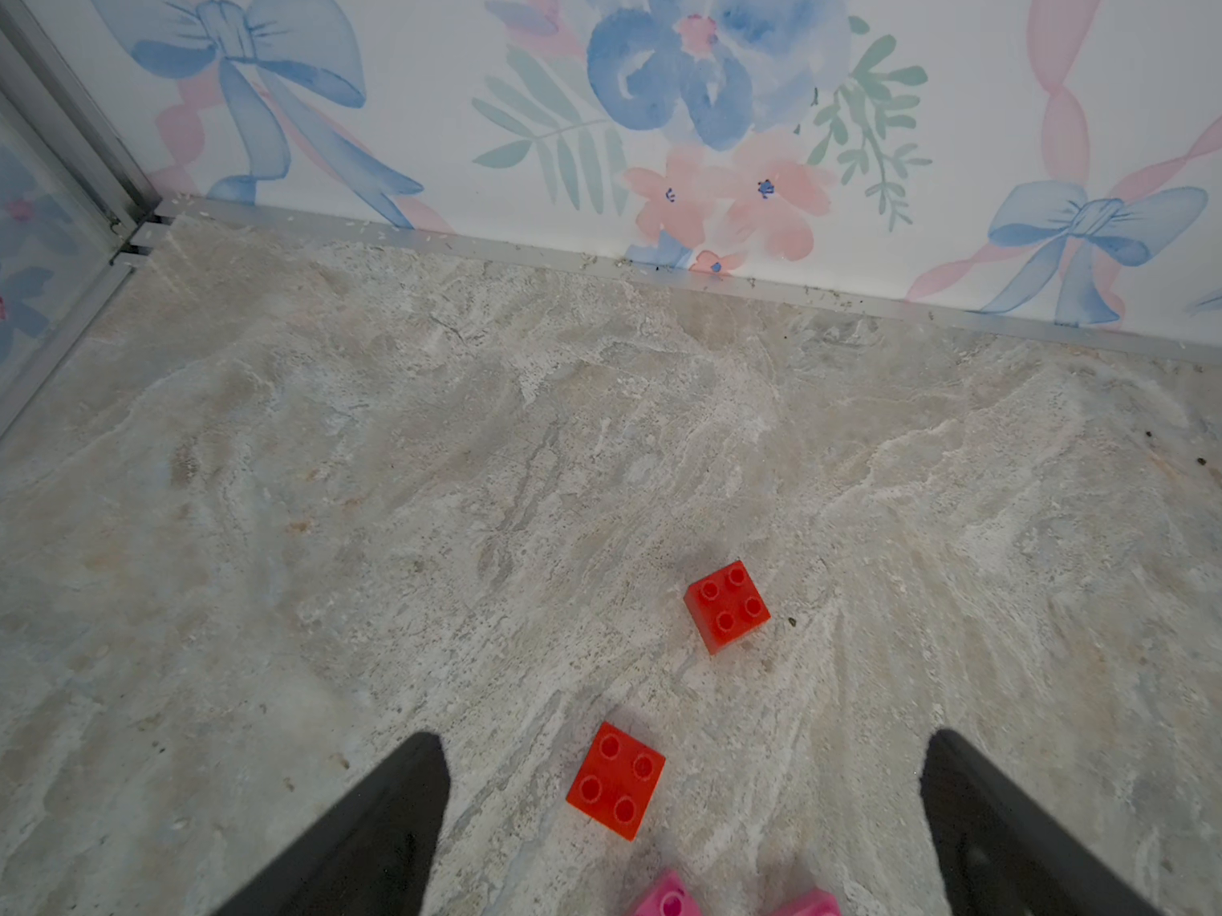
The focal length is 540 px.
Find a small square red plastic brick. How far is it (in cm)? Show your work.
Pixel: (620, 772)
Opposite edges: (583, 764), (650, 797)
Apparent size = √((650 − 583)² + (797 − 764)²) = 75 px
Actual size ≈ 3.1 cm
Distance = focal length × actual size / apparent size = 540 × 3.1 / 75 = 22.3 cm
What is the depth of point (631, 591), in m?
0.283
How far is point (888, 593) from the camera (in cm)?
30.2
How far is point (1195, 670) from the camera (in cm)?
30.6
